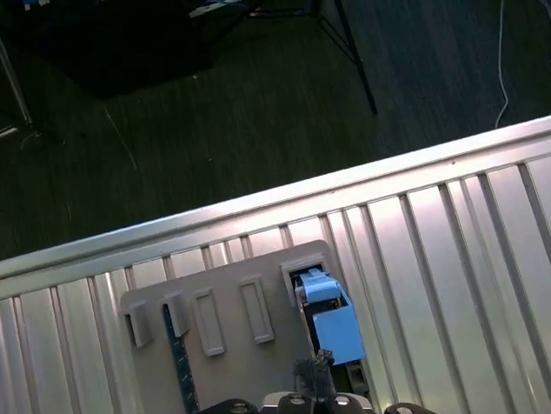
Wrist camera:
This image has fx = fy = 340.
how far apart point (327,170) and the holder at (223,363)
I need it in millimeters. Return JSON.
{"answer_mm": 854}
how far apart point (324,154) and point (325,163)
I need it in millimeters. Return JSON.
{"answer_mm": 29}
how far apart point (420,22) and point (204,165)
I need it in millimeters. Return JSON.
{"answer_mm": 862}
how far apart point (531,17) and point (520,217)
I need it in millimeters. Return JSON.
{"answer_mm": 1195}
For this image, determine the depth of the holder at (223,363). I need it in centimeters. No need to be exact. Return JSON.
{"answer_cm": 32}
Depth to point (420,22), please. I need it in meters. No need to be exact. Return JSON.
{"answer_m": 1.15}
